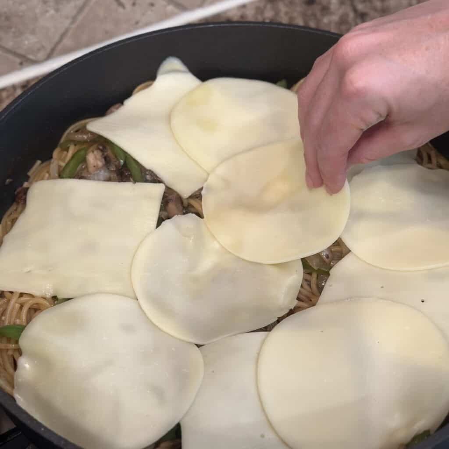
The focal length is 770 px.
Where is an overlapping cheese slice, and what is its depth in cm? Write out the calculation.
Position in the image: (207, 284)
Edges: (133, 265), (293, 305)
Size in pixels = √((293 - 133)² + (305 - 265)²) = 165 px
Physical size ≈ 9.3 cm
Distance = focal length · physical size / size in pixels = 770 · 9.3 / 165 = 43.4 cm
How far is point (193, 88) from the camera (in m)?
0.51
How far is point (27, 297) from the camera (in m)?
0.45
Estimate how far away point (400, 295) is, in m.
0.43
